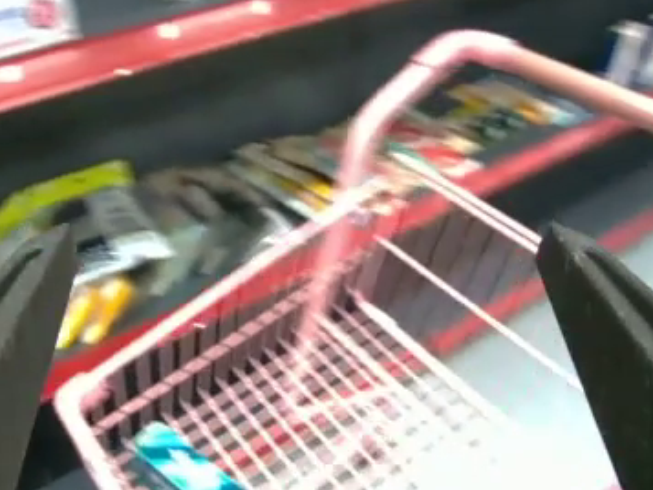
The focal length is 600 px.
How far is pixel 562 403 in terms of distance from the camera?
4.778 feet

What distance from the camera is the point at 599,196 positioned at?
1705mm

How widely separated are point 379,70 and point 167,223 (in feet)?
1.989

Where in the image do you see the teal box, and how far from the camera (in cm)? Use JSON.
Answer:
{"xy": [187, 476], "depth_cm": 55.9}

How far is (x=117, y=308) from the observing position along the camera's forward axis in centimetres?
83.0

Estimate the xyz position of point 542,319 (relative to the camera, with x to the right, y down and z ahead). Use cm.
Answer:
(52.9, 18.8, 157.3)

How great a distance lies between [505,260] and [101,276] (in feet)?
3.248

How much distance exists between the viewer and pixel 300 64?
1161 millimetres

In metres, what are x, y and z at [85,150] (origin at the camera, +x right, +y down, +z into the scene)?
(-0.411, -0.159, 0.987)

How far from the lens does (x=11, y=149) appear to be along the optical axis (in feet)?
2.993

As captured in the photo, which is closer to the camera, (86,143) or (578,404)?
(86,143)

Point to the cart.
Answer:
[500, 64]

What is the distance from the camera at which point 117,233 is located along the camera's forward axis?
0.854 metres

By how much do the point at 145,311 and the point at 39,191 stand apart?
0.281m

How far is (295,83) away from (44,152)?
1.588ft

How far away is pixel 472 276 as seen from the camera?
143.4 centimetres

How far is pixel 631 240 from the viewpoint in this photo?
5.698 feet

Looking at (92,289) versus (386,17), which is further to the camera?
(386,17)

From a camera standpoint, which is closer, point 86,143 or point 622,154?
point 86,143
